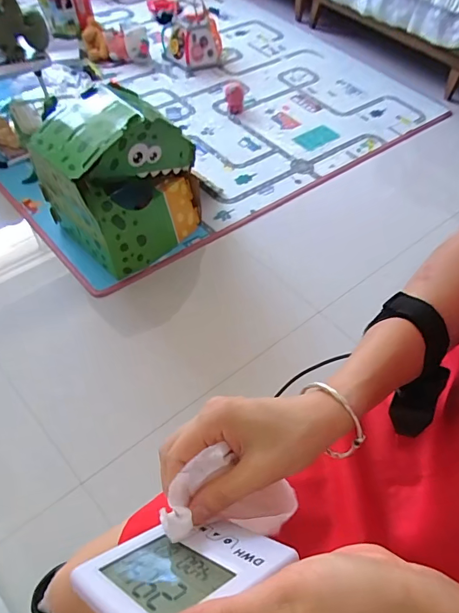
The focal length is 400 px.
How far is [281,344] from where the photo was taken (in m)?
1.247

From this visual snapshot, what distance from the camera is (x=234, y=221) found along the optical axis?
66.93 inches

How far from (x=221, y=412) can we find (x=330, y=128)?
7.409 feet

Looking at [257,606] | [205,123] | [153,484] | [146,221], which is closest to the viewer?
[257,606]

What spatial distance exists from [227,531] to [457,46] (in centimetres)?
264.6

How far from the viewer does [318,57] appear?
8.636 feet

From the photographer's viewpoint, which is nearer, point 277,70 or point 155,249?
point 155,249

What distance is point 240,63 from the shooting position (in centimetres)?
259.9

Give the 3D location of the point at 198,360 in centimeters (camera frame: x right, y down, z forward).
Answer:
(-9.3, 17.5, 120.6)

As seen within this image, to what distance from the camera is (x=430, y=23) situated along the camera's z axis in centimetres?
234.7

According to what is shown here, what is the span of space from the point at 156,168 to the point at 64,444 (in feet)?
2.962

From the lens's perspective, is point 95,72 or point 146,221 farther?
point 95,72

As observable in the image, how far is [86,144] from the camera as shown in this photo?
1.225m

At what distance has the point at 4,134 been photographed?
1.850 meters

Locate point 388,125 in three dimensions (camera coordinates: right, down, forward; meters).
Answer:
(0.817, -0.872, 2.298)

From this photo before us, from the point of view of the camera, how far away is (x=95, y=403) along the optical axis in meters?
1.154

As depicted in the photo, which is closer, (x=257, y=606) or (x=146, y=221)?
(x=257, y=606)

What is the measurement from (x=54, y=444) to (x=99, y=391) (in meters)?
0.192

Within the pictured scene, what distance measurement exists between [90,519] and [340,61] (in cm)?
269.8

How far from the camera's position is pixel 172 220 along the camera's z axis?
59.78 inches

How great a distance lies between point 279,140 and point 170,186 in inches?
31.51

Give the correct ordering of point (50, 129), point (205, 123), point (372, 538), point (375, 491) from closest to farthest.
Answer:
point (372, 538)
point (375, 491)
point (50, 129)
point (205, 123)

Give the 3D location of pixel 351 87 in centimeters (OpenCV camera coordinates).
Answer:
(65.9, -112.2, 247.2)
